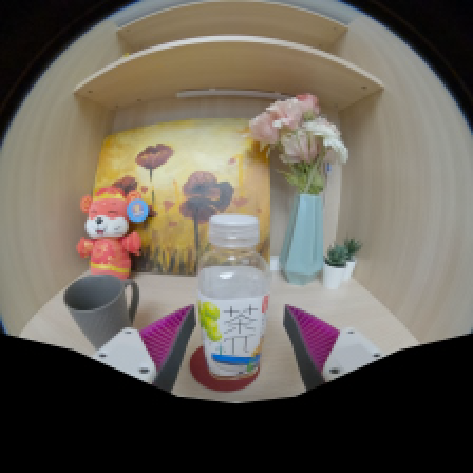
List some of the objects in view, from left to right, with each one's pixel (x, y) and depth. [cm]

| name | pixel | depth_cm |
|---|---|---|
| gray mug | [96, 303] | 18.5 |
| red plush toy | [110, 243] | 33.2 |
| yellow flower painting | [188, 174] | 41.2 |
| dark red coaster | [197, 362] | 19.0 |
| clear plastic bottle | [233, 277] | 13.5 |
| pink flower bouquet | [294, 129] | 30.6 |
| light blue vase | [300, 256] | 37.0 |
| small potted succulent | [334, 260] | 37.8 |
| small potted succulent | [351, 246] | 38.9 |

